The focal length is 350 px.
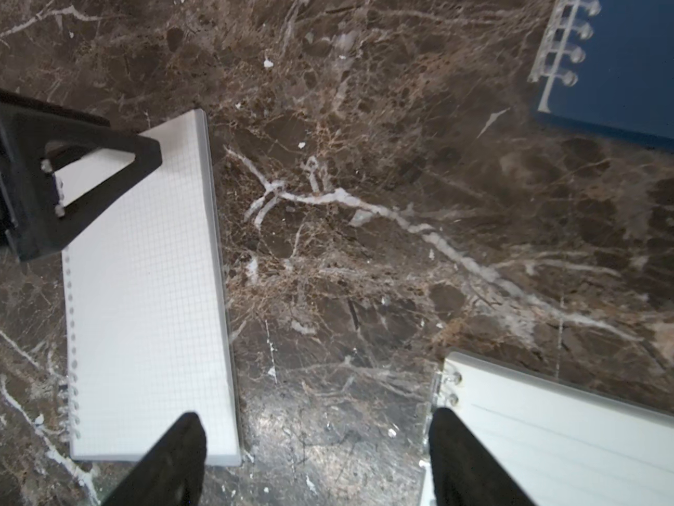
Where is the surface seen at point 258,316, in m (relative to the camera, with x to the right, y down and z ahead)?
(-0.049, 0.036, 0.215)

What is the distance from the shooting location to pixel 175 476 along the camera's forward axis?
0.08 m

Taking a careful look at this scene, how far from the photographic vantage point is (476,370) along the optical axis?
16.5 cm

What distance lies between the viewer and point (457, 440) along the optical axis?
85mm

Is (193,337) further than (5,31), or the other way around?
(5,31)

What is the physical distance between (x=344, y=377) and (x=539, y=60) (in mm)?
173

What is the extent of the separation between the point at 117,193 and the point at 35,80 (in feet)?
0.71

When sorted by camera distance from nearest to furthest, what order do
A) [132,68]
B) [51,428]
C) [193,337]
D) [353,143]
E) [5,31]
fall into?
1. [353,143]
2. [193,337]
3. [132,68]
4. [51,428]
5. [5,31]

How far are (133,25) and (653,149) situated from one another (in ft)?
1.09

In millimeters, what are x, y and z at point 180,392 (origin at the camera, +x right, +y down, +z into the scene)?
(-106, 87, 234)

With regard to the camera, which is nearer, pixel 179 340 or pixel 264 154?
pixel 264 154

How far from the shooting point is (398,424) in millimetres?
187

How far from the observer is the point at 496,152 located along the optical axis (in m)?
0.17

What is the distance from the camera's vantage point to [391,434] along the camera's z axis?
18.8 centimetres

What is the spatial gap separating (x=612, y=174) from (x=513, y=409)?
4.11 inches

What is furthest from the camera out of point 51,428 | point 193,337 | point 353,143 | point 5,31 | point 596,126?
point 5,31

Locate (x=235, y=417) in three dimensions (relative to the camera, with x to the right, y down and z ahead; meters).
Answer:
(-0.064, 0.095, 0.219)

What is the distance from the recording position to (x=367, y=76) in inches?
7.60

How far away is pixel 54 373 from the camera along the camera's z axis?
10.93 inches

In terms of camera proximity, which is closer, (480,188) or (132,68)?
(480,188)

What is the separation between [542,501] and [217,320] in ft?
0.61

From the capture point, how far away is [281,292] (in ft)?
0.69

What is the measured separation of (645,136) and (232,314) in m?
0.22
